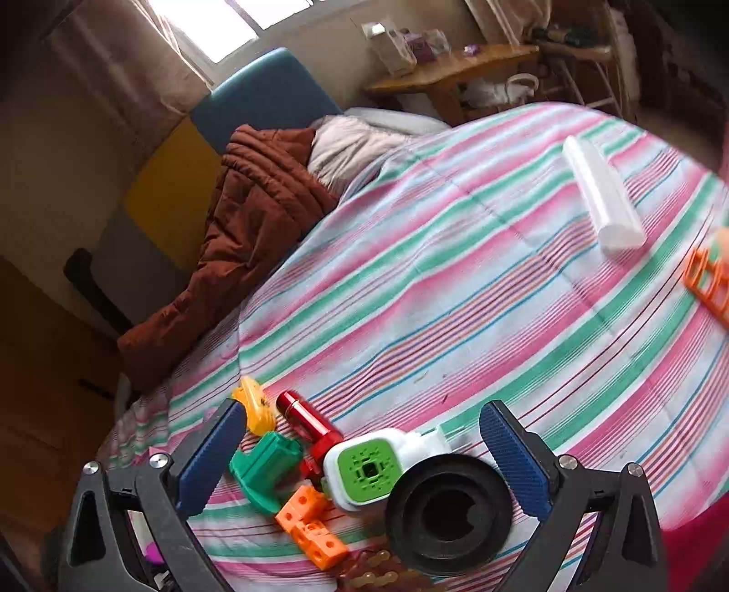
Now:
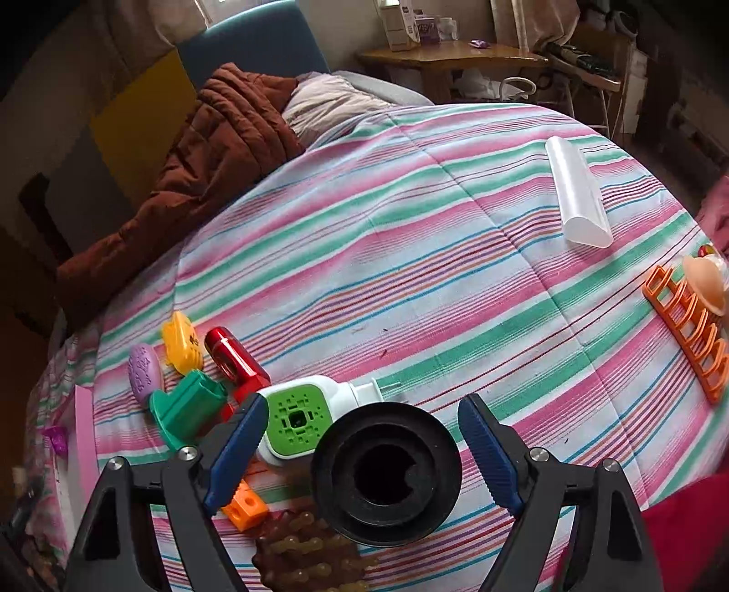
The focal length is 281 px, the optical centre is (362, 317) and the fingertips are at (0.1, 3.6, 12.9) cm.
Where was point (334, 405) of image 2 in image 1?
[403, 455]
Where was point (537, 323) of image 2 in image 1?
[586, 344]
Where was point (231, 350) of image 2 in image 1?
[302, 412]
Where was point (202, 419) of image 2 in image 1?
[280, 475]
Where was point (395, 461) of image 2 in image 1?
[458, 504]
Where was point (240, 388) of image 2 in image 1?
[315, 444]
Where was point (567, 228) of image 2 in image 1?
[601, 238]
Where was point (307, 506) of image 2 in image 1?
[383, 545]
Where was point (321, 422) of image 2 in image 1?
[392, 471]
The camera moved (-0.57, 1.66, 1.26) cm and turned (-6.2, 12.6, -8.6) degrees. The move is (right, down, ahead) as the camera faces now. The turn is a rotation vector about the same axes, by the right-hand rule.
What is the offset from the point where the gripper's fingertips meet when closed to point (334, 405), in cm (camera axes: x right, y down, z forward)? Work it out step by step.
Same point in image 1: (403, 455)
Lens distortion: too large to triangulate
Estimated depth ≈ 14.1 cm
Right of the camera ≈ -1.5 cm
Down from the camera ≈ 4.6 cm
From the fingertips = (right, down, depth) - fingertips = (-1.5, 4.6, 14.1) - (0.1, 3.6, 12.9) = (-1.6, 1.0, 1.2) cm
Would closing now pinch that exact spot? maybe
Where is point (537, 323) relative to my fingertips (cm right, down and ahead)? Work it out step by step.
Same point in image 1: (586, 344)
Lens distortion: too large to triangulate
Estimated depth ≈ 16.6 cm
Right of the camera ≈ 12.0 cm
Down from the camera ≈ 0.4 cm
From the fingertips = (right, down, depth) - fingertips = (12.0, 0.4, 16.6) - (0.1, 3.6, 12.9) = (11.9, -3.2, 3.7) cm
Would closing now pinch that exact spot? no
